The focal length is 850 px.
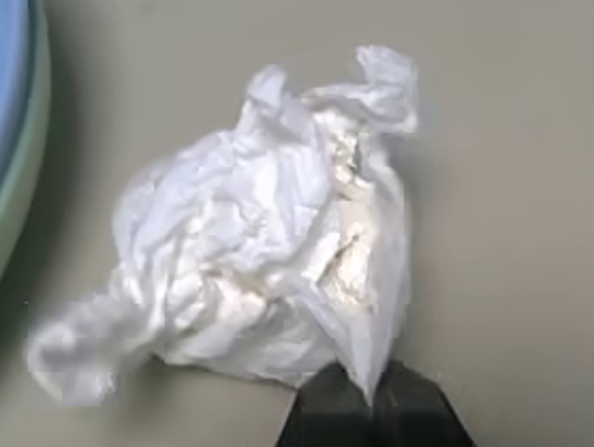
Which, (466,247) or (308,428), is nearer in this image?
(308,428)

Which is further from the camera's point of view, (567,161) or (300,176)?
(567,161)

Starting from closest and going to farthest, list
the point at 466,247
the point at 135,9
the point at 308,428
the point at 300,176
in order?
the point at 308,428 → the point at 300,176 → the point at 466,247 → the point at 135,9

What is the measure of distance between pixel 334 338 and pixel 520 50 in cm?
8.2

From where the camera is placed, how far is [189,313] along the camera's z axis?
0.405 ft

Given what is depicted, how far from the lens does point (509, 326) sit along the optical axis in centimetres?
13.7

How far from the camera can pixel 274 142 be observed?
0.127 m

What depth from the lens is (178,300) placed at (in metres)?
0.123

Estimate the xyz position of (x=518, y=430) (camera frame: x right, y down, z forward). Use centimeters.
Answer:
(3.4, 3.2, 12.7)

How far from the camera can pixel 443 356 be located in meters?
0.137

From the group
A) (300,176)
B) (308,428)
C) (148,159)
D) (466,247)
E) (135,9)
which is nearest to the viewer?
(308,428)

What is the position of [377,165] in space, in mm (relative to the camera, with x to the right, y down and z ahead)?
(12, -8, 124)

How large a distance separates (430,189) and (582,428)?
0.052m

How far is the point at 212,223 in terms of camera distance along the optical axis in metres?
0.124

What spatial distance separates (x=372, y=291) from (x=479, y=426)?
0.031 m

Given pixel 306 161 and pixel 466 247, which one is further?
pixel 466 247

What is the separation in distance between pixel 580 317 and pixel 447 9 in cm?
7.6

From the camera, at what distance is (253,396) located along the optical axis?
140 mm

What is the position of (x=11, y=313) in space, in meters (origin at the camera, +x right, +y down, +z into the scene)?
(-0.055, 0.017, 0.161)

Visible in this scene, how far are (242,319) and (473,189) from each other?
0.180 feet

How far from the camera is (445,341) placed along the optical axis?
0.454 ft

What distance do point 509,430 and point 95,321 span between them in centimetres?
6.5

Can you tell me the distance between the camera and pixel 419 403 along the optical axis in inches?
4.20
